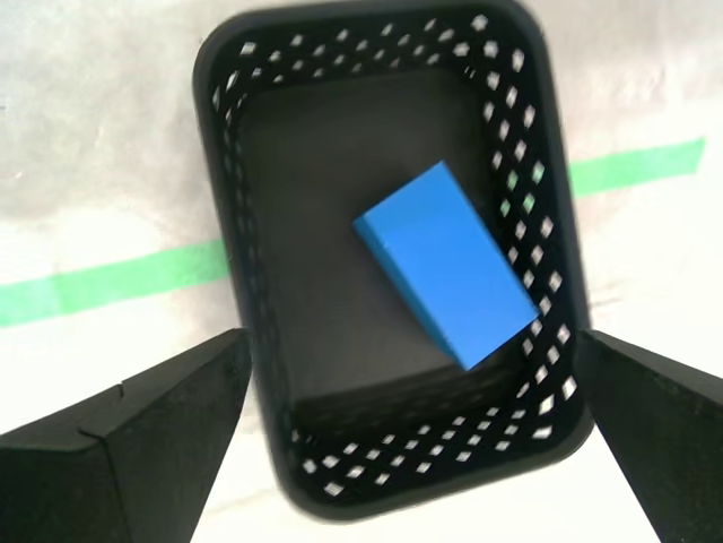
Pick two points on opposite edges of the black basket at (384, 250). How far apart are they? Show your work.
Actual size ≈ 13.7 cm
Edges: (234, 279), (572, 214)
Size in pixels = sqrt((572 - 234)^2 + (279 - 214)^2) = 344 px
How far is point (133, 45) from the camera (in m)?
0.200
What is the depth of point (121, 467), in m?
0.061
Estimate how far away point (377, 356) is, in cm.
22.7
